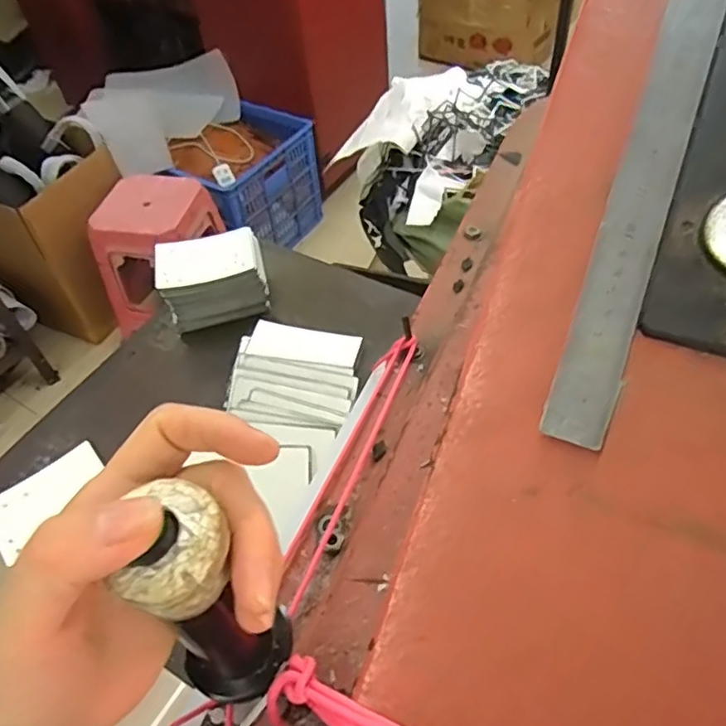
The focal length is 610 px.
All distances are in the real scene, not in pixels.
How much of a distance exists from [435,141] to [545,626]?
1100 mm

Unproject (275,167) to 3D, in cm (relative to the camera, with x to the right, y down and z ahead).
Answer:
(-29.7, -66.3, 205.5)

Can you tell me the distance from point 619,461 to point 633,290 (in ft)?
0.246

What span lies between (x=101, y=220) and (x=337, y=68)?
102.9 cm

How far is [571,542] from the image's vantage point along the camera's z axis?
0.254 metres

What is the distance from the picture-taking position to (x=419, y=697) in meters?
0.251

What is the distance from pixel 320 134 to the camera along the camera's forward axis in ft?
7.089

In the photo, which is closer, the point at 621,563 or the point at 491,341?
the point at 621,563

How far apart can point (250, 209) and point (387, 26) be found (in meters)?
0.963

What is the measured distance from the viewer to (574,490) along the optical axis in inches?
10.13

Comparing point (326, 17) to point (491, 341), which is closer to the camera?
point (491, 341)

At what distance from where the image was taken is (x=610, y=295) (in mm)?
267

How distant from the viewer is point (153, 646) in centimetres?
23.6

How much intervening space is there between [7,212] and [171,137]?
0.646 m

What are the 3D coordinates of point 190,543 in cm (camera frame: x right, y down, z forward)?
(-5.3, 5.6, 18.7)

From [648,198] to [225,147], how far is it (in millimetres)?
2044

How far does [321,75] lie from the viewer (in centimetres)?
208.7

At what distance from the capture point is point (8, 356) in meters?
1.724

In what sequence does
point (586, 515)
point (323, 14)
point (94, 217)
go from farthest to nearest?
point (323, 14) → point (94, 217) → point (586, 515)

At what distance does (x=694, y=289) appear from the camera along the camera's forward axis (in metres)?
0.262

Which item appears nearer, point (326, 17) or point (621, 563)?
point (621, 563)

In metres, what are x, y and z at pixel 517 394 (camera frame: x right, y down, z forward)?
(0.069, 0.014, 0.271)

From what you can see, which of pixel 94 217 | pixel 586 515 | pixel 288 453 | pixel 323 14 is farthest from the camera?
pixel 323 14
